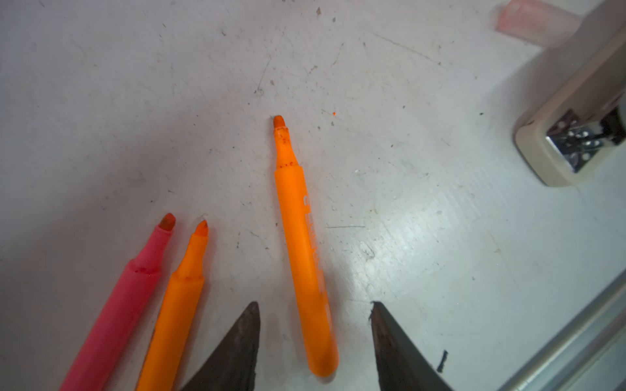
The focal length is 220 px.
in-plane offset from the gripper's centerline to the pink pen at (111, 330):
3.6 in left, 0.4 in down
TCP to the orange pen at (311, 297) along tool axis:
0.3 in
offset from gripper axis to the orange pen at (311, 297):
0.0 in left, 0.1 in up
